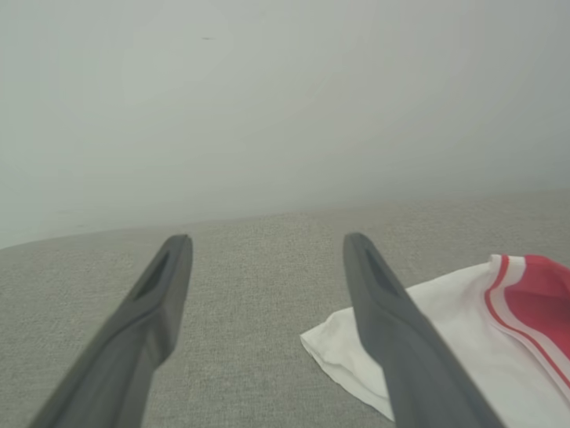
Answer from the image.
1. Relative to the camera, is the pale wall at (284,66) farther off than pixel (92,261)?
yes
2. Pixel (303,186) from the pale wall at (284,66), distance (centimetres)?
17.8cm
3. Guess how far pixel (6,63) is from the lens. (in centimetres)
48.6cm
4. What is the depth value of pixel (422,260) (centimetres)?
30.3cm
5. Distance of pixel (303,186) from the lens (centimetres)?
59.3cm
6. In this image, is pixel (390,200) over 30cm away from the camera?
yes
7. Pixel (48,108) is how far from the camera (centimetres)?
51.8cm
